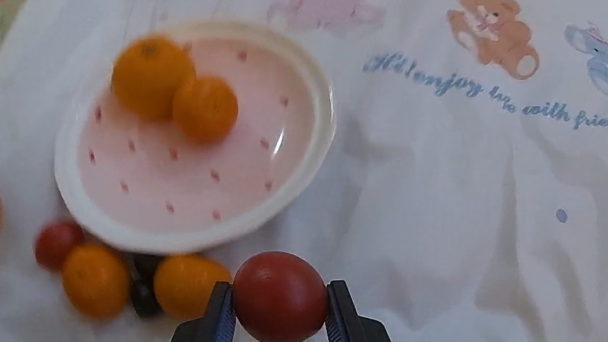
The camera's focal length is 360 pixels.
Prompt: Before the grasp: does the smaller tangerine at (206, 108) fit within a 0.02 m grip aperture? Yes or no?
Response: No

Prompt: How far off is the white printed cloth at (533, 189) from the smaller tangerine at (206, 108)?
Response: Approx. 0.229 m

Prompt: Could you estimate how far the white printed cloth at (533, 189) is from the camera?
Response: Approx. 0.203 m

